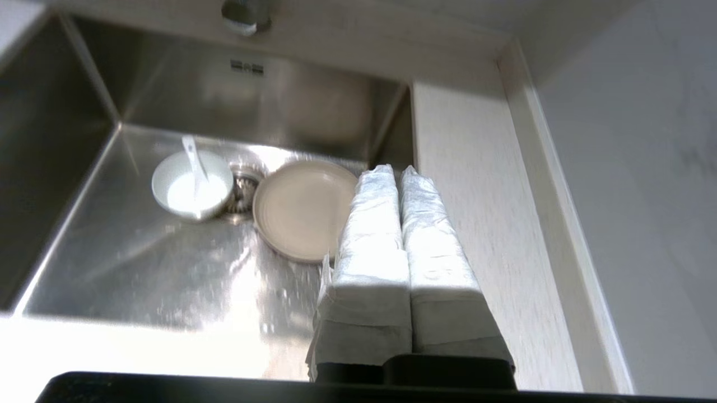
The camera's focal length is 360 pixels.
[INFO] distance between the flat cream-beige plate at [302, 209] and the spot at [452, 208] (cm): 29.0
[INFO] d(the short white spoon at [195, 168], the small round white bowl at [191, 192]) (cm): 3.9
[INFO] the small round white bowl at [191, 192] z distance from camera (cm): 59.2
